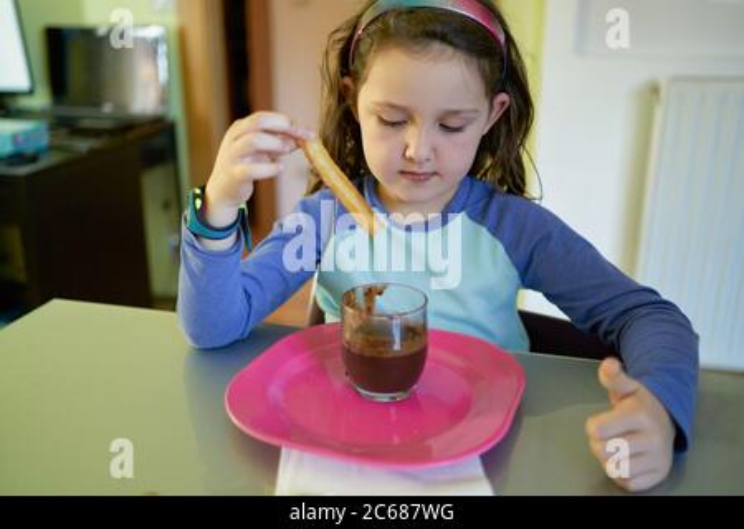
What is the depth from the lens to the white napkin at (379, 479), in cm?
64.8
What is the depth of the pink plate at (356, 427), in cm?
75.7
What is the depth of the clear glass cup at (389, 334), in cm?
74.8
